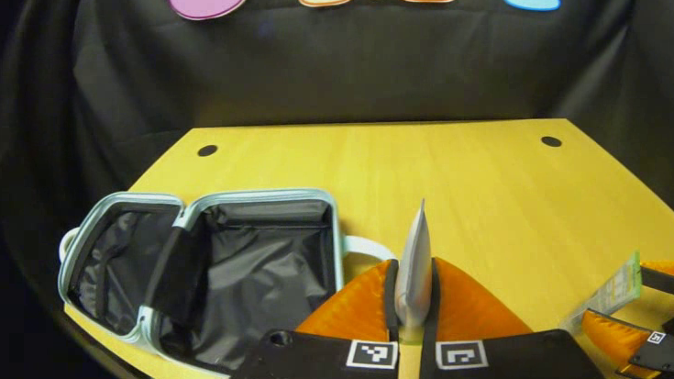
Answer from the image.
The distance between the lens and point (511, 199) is 43.3 centimeters.
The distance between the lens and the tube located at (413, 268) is 10.8 centimeters.
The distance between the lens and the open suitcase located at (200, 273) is 36.0 centimeters.
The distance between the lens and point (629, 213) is 32.8 centimeters.
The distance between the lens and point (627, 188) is 37.1 centimeters.
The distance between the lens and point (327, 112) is 70.6 centimeters.
